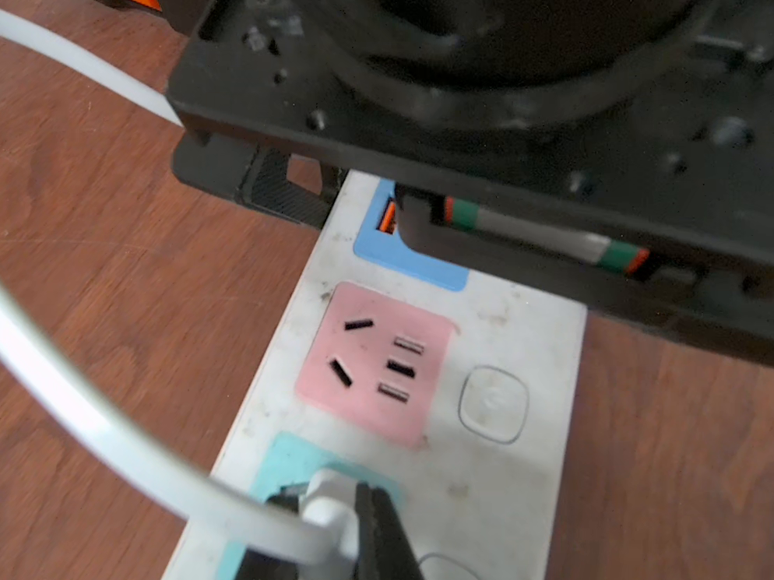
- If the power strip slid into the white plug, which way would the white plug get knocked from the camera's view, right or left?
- left
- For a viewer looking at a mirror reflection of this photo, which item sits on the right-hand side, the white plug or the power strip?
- the white plug
